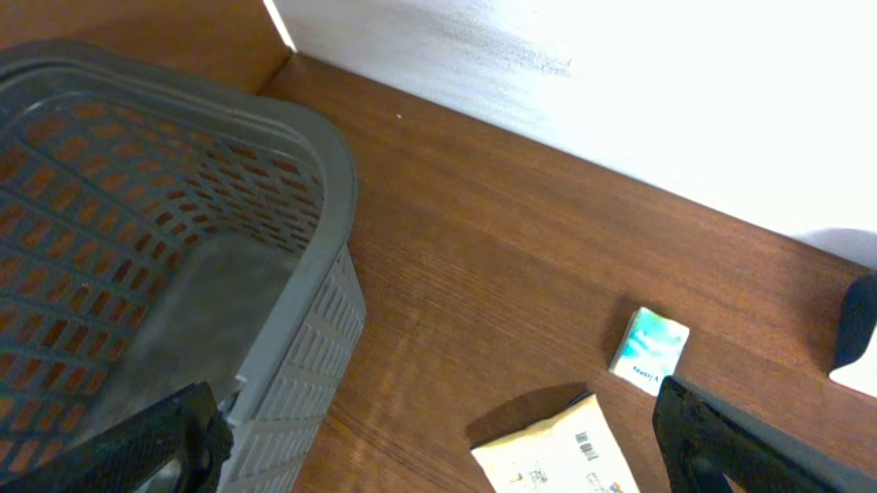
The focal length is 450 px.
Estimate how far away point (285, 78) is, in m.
0.667
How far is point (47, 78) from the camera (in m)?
0.318
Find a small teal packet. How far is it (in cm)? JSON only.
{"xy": [655, 336], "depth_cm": 45.9}
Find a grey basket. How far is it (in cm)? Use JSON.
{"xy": [178, 180], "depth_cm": 43.0}
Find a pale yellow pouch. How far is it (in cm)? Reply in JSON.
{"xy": [558, 458], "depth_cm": 42.0}
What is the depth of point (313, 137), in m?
0.260
